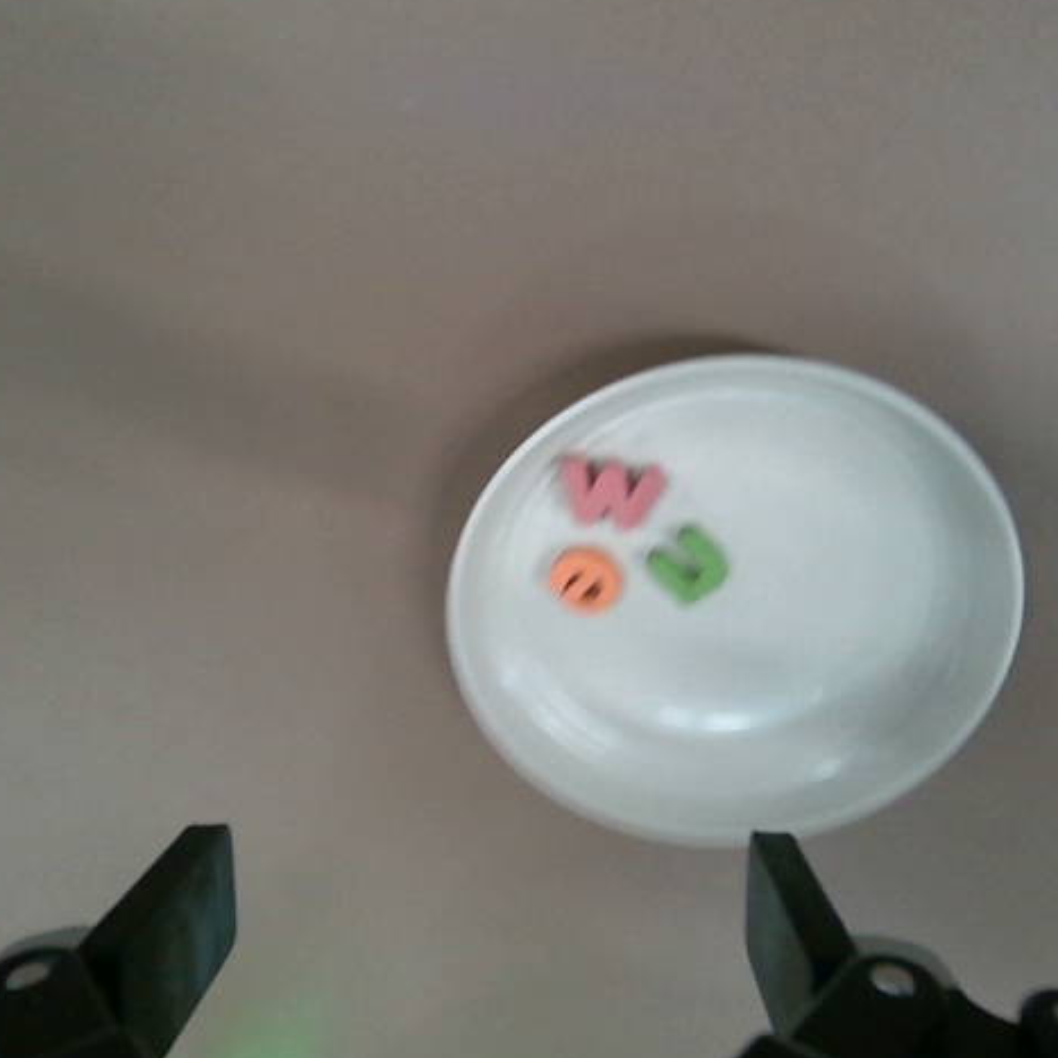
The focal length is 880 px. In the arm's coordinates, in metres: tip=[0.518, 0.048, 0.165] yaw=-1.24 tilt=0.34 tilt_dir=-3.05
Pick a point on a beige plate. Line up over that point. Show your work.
Beige plate: at (891, 664)
Spot straight below the gripper: (557, 502)
Gap right in the picture ≈ 0.124 m
Gap up in the picture ≈ -0.063 m
Picture right, in the arm's axes = (cos(yaw), sin(yaw)) = (cos(-1.24), sin(-1.24)) = (0.325, -0.946)
Picture up, in the arm's axes = (-sin(yaw), cos(yaw)) = (0.946, 0.325)
Move = gap right × picture right + gap up × picture up = 0.124 × (0.325, -0.946) + (-0.063) × (0.946, 0.325) = (-0.019, -0.138) m
Target = tip + move = (0.518, 0.048) + (-0.019, -0.138) = (0.499, -0.090) m
Distance to move = √((-0.019)² + (-0.138)²) = 0.139 m
Lined up to begin with (within 0.02 m)? 0.139 ≥ 0.02, so no
